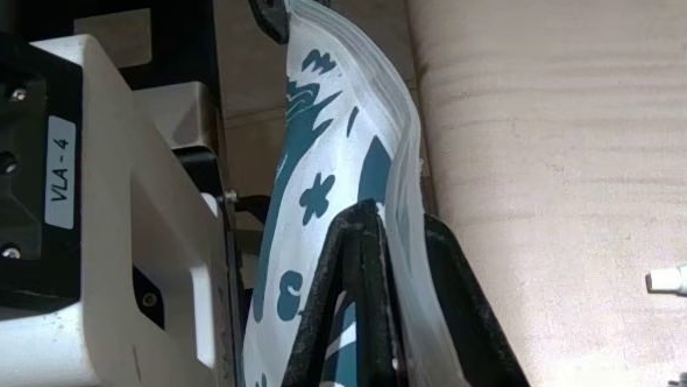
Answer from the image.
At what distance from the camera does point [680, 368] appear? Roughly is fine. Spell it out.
thirteen inches

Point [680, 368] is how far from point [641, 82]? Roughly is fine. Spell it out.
six inches

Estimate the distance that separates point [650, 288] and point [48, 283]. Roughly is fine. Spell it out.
ten inches

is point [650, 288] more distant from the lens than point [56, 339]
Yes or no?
yes

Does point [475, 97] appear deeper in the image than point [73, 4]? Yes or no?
no

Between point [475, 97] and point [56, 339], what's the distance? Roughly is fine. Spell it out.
ten inches

